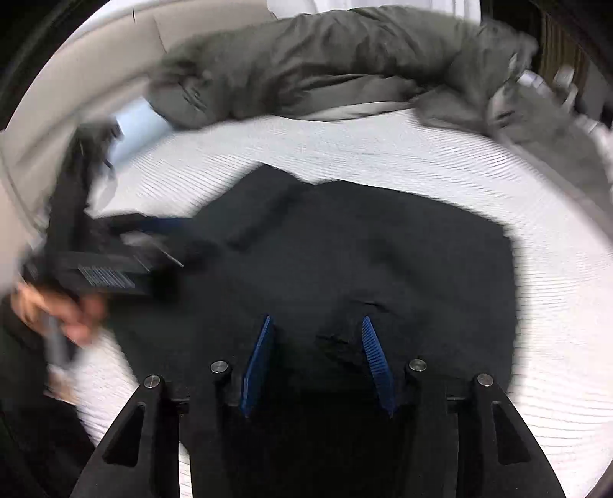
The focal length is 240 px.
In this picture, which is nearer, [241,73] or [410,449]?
[410,449]

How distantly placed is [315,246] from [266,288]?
2.13 inches

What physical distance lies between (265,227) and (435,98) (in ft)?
1.676

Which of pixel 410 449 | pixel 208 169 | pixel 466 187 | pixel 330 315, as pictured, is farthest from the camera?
pixel 208 169

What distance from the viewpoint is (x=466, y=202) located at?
233mm

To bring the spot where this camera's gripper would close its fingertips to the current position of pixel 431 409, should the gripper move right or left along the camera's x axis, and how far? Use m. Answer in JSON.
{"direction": "right", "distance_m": 0.032}

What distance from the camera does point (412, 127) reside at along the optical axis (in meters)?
0.380

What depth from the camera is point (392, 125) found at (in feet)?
1.270

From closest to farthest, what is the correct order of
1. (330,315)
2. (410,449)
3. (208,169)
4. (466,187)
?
1. (410,449)
2. (330,315)
3. (466,187)
4. (208,169)

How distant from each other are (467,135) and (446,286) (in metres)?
0.408

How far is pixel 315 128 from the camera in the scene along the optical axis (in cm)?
39.8

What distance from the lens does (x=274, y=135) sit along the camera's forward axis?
1.296 ft

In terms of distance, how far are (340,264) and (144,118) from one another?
74.2 centimetres

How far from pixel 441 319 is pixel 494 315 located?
47mm

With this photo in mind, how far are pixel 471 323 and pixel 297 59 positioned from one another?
55.5 cm

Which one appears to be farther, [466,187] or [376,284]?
[466,187]

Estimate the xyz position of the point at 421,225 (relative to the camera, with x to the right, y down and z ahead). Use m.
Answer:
(0.094, -0.033, 0.189)

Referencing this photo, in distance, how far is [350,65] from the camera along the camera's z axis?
1.278 ft

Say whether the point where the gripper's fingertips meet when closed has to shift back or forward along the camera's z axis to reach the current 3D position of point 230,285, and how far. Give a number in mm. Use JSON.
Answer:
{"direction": "forward", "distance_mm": 58}

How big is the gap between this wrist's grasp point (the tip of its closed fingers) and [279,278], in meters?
0.068

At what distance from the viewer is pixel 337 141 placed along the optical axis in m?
0.353

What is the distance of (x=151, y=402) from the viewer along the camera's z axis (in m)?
0.053

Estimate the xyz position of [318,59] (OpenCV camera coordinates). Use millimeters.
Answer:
(12, -445, 374)

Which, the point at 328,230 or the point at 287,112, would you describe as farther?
the point at 287,112

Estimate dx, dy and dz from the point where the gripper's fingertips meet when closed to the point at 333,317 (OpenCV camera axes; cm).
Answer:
(1.3, 0.1, 3.2)

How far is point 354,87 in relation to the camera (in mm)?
406

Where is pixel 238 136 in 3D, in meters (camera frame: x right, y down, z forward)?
(-0.152, -0.258, 0.416)
